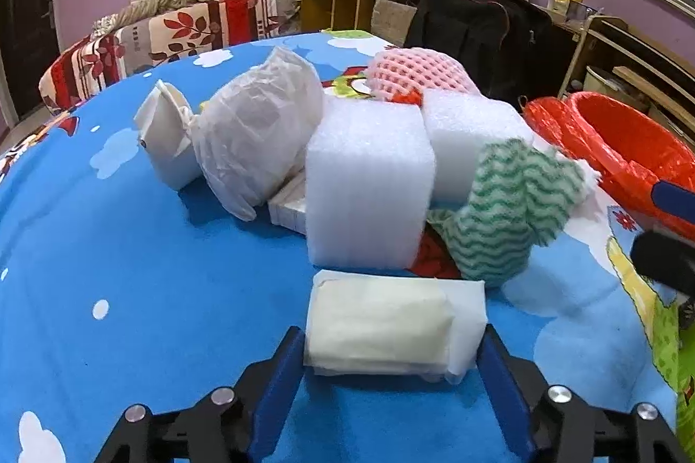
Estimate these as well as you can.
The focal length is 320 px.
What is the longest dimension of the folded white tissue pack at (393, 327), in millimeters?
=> 66mm or so.
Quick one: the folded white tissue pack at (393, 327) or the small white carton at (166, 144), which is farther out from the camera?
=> The small white carton is farther.
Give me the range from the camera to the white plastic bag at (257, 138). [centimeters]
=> The depth is 14cm.
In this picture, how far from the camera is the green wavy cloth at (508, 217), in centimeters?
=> Its depth is about 12cm.
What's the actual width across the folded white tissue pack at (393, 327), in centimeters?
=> Around 4cm across.
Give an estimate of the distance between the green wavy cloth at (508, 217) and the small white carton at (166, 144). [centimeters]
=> Around 17cm.
